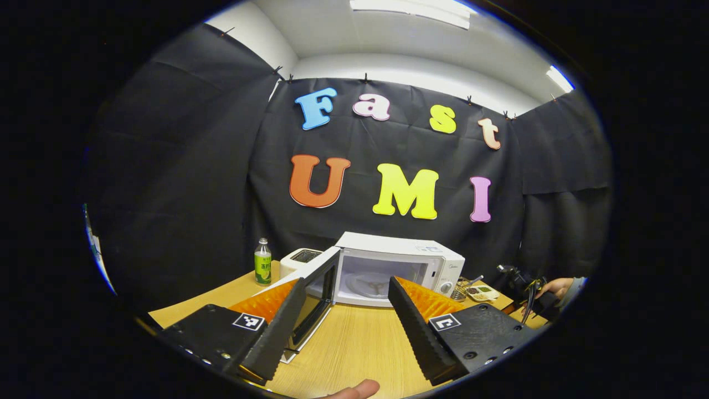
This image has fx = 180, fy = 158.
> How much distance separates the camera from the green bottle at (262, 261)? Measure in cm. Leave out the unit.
49.7
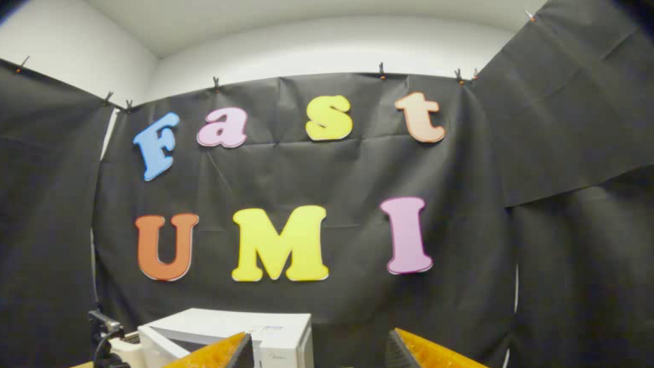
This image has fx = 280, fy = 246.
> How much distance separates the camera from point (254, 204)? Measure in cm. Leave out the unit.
99.9
